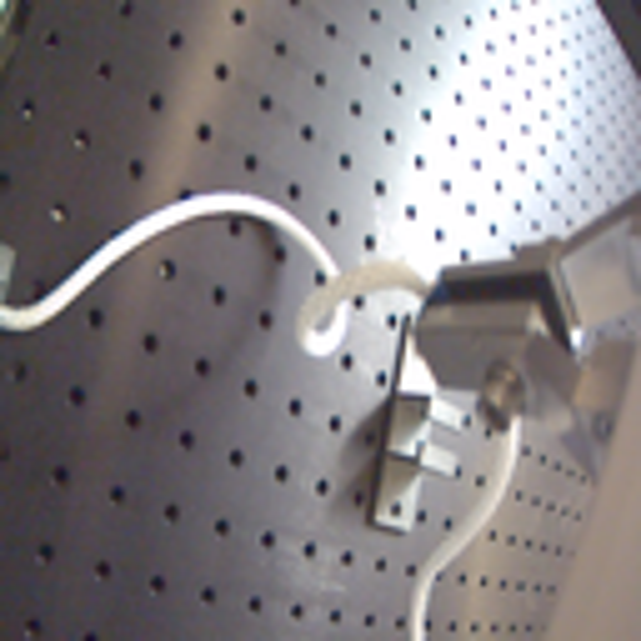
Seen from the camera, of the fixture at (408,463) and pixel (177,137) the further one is the fixture at (408,463).
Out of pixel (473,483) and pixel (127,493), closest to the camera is pixel (127,493).
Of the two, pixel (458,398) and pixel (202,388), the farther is pixel (458,398).
